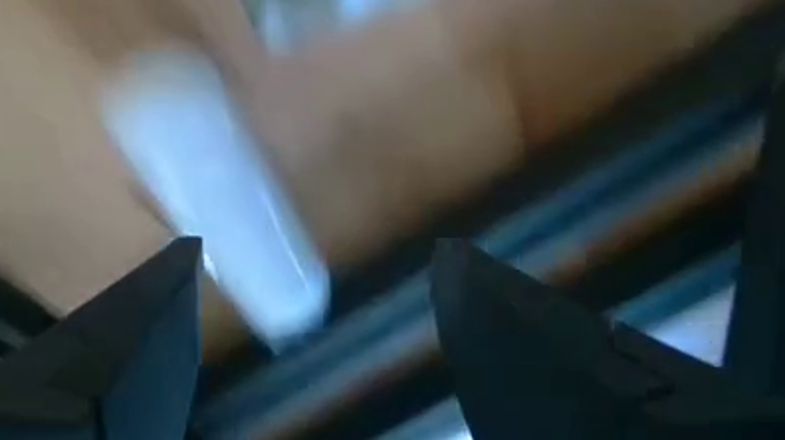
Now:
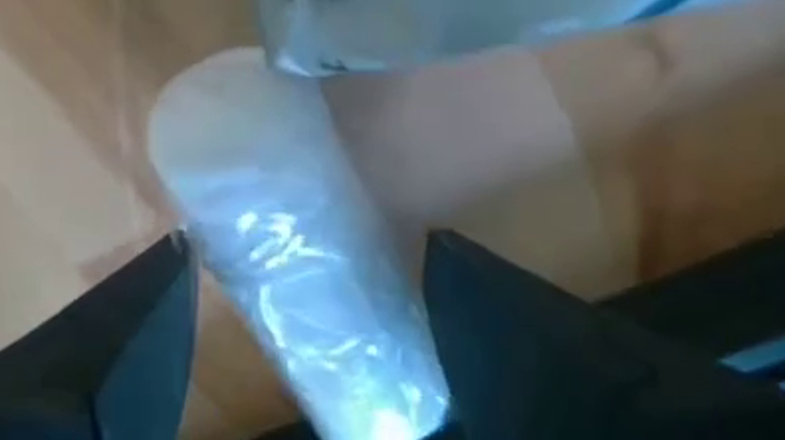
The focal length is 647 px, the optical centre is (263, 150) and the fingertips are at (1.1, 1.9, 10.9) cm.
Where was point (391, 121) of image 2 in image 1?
[326, 54]
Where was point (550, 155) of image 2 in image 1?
[436, 63]
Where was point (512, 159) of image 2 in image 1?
[415, 69]
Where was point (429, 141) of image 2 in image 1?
[357, 65]
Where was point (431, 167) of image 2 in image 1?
[358, 79]
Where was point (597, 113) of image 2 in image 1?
[466, 32]
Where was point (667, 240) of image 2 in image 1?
[535, 111]
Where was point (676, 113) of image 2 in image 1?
[522, 25]
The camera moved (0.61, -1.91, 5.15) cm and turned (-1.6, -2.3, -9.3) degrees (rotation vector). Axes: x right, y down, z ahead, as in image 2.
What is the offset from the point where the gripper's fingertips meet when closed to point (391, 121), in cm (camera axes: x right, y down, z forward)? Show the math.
Same point in image 1: (326, 54)
Lens distortion: small
With the camera's turn undone = (326, 54) rotated by (1.6, 2.3, 9.3) degrees = (369, 49)
Parallax in y = 49 - 121 = -72 px
Pixels from centre = 49 - 150 = -101 px
Depth = (focal length * move down - pixels from centre * move ahead) / parallax = (647 * (-1.91) - (-101) * 5.15) / (-72) = (-1235.77 - (-520.15)) / (-72) = -715.62 / (-72) = 9.9 cm
Right of the camera = (x - centre x) * depth / focal length = (391 - 263) * 9.9 / 647 = 2.0 cm
Down from the camera = (y - centre y) * depth / focal length = (121 - 150) * 9.9 / 647 = -0.4 cm
From the fingertips = (right, down, depth) - fingertips = (2.0, -0.4, 9.9) - (1.1, 1.9, 10.9) = (0.9, -2.3, -1.0) cm
Between the fingers? no
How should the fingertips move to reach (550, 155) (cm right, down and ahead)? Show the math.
Same point in image 1: (436, 63)
Lens distortion: small
With the camera's turn undone = (436, 63) rotated by (1.6, 2.3, 9.3) degrees = (478, 75)
Parallax in y = 75 - 155 = -80 px
Pixels from centre = 75 - 150 = -75 px
Depth = (focal length * move down - pixels from centre * move ahead) / parallax = (647 * (-1.91) - (-75) * 5.15) / (-80) = (-1235.77 - (-386.25)) / (-80) = -849.52 / (-80) = 10.6 cm
Right of the camera = (x - centre x) * depth / focal length = (550 - 263) * 10.6 / 647 = 4.7 cm
Down from the camera = (y - centre y) * depth / focal length = (155 - 150) * 10.6 / 647 = 0.1 cm
From the fingertips = (right, down, depth) - fingertips = (4.7, 0.1, 10.6) - (1.1, 1.9, 10.9) = (3.6, -1.8, -0.3) cm
Between the fingers? maybe
